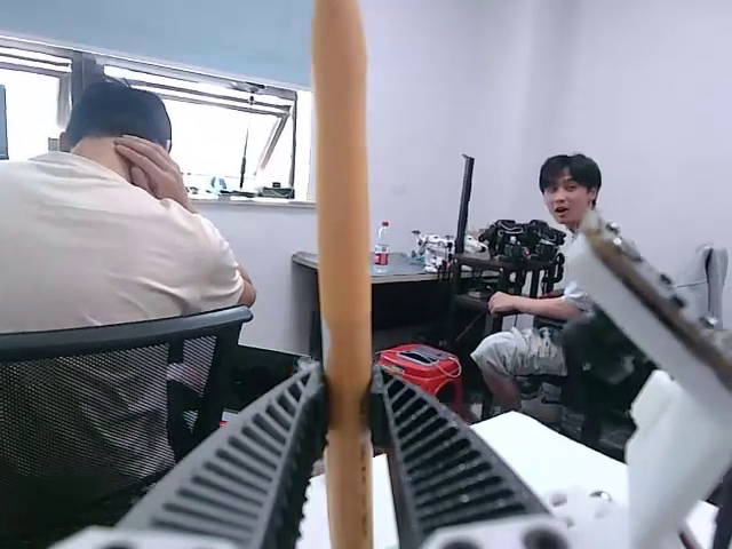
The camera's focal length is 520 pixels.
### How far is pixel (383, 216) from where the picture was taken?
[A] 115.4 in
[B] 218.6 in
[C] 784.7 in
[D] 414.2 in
A

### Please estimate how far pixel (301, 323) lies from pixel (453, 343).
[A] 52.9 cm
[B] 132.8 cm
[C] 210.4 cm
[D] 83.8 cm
D

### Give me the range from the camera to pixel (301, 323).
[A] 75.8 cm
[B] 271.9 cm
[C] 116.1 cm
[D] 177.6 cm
B

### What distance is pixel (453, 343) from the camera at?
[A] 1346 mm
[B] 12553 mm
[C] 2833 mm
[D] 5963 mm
C

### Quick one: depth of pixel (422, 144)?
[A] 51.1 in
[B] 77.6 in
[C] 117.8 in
C

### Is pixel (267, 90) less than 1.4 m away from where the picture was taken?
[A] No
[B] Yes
A

